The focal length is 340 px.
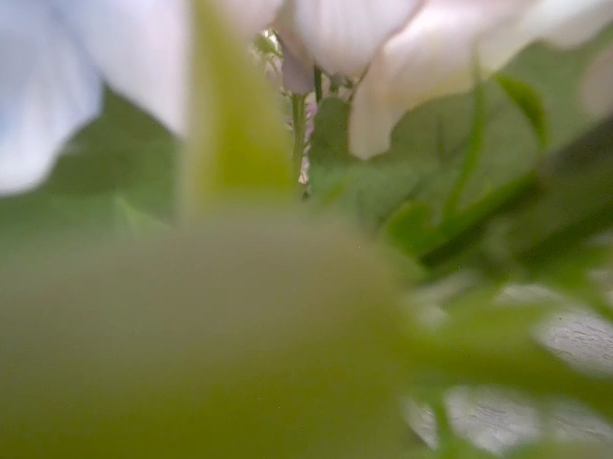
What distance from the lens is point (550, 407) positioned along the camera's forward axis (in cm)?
6.6

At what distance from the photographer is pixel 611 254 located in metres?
0.08

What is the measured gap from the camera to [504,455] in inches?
2.55

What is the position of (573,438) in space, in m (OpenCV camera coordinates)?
(0.038, 0.029, 0.065)

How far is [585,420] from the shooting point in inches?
2.54

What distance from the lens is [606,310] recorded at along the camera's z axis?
0.08 meters

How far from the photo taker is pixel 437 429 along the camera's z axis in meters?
0.07

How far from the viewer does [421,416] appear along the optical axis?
0.213 feet

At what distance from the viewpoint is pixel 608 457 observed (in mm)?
63

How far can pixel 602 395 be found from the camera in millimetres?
64

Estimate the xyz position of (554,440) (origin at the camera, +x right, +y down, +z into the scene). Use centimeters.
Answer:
(3.6, 3.0, 6.5)

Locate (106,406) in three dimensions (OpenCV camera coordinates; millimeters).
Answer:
(-27, 23, 41)
